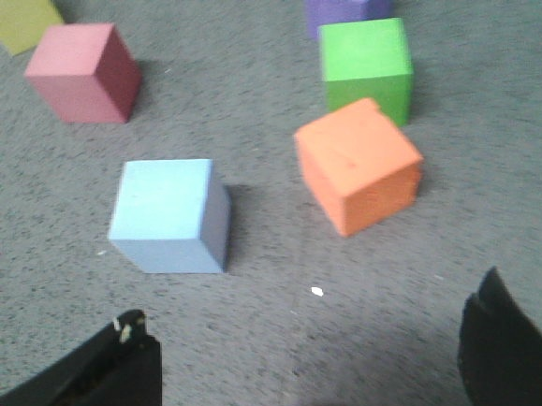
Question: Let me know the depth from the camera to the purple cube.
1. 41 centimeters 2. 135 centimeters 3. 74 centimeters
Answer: 1

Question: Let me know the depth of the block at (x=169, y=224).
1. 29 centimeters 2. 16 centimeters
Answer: 1

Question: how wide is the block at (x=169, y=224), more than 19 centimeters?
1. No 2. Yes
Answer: 1

